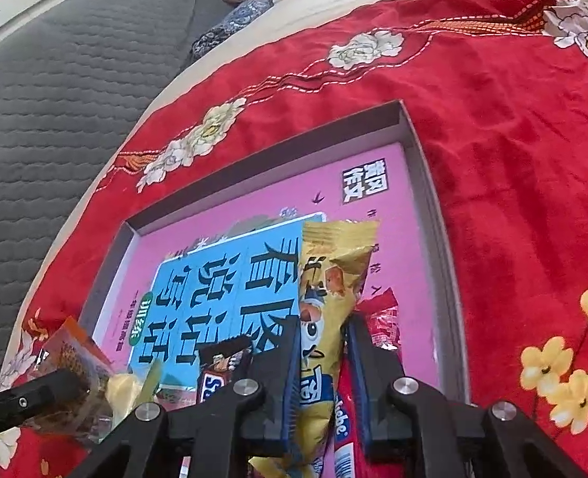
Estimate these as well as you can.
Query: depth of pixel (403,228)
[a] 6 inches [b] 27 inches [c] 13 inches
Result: a
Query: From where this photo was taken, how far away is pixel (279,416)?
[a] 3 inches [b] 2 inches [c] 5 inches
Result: a
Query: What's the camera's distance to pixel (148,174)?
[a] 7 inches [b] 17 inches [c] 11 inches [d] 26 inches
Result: b
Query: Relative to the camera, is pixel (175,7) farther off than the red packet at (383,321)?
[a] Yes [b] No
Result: a
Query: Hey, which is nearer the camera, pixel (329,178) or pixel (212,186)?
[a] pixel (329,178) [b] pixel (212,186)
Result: a
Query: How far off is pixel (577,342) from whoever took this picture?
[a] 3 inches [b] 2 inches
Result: a
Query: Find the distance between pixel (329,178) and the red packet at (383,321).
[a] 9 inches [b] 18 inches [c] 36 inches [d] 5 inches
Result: d
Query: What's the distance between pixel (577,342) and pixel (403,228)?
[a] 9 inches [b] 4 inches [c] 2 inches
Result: b
